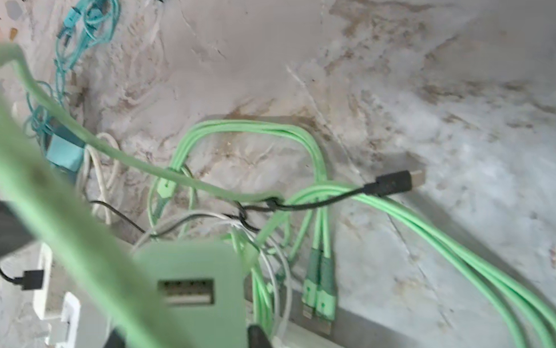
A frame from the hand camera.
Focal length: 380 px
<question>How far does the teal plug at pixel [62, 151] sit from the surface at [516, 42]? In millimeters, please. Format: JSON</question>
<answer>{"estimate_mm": 415}</answer>
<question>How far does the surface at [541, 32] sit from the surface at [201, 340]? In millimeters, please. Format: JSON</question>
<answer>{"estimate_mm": 198}</answer>
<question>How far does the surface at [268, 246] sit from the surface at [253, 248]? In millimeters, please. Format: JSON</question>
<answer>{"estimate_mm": 12}</answer>
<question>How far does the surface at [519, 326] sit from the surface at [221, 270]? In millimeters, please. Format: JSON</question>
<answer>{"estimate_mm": 164}</answer>
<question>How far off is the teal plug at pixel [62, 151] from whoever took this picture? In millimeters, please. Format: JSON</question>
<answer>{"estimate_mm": 409}</answer>
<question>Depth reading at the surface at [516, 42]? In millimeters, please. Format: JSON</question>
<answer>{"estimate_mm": 204}</answer>
